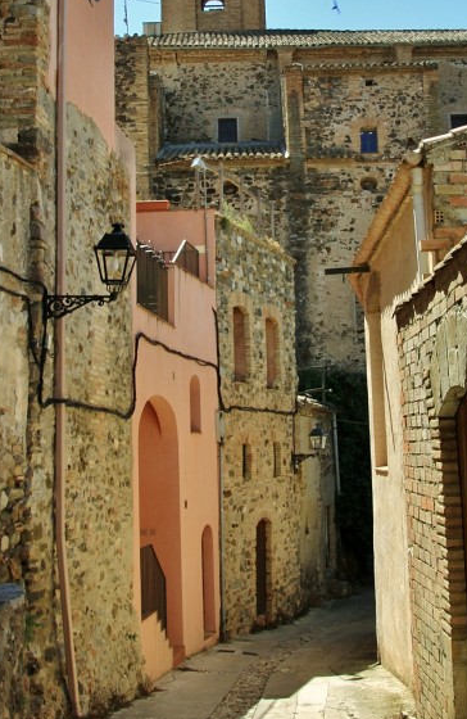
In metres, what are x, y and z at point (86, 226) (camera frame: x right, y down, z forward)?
(-1.37, -1.25, 10.04)

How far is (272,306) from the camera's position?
65.5 feet

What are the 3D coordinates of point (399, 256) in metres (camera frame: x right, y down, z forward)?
(1.70, -1.06, 10.84)

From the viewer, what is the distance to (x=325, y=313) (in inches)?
1124

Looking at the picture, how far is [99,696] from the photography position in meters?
9.76

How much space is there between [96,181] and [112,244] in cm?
210

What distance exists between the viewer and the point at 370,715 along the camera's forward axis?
974 cm

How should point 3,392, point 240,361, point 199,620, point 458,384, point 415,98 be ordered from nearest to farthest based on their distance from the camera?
point 458,384 → point 3,392 → point 199,620 → point 240,361 → point 415,98

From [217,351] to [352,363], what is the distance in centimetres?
1152

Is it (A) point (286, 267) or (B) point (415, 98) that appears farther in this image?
(B) point (415, 98)

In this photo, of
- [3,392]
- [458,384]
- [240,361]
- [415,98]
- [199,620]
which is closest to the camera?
[458,384]

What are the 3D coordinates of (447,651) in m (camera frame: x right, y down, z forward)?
(1.44, 1.95, 7.34)

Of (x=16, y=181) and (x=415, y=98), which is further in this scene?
(x=415, y=98)

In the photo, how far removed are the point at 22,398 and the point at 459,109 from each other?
24.5 m

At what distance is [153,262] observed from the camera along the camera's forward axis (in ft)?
45.8

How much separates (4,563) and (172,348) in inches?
258

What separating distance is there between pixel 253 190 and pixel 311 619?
13053 millimetres

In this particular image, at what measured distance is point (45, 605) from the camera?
28.6 feet

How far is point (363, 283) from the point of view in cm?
1391

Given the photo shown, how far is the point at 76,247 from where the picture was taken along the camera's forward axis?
9.68 meters

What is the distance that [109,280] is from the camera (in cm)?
867

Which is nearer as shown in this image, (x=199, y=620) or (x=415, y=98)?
(x=199, y=620)

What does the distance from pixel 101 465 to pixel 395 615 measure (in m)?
3.74
